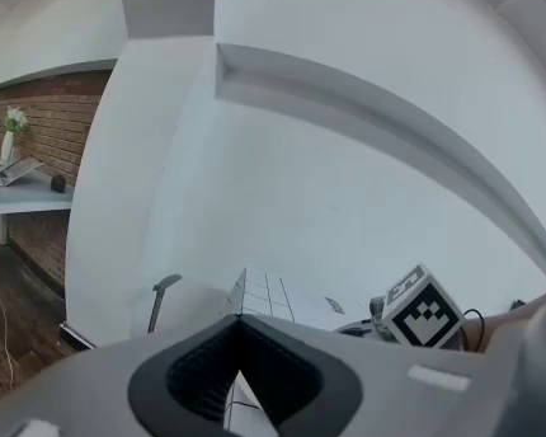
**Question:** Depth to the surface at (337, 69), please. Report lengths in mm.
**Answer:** The surface at (337, 69) sits about 550 mm away.

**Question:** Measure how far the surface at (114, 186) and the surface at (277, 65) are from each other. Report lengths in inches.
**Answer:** Just about 29.1 in.

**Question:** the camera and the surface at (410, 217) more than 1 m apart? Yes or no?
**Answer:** No.

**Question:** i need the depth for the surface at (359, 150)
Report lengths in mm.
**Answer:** Around 735 mm.

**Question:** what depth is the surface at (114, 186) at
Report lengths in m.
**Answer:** Its depth is about 0.524 m.

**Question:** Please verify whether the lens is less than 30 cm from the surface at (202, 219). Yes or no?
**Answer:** No.

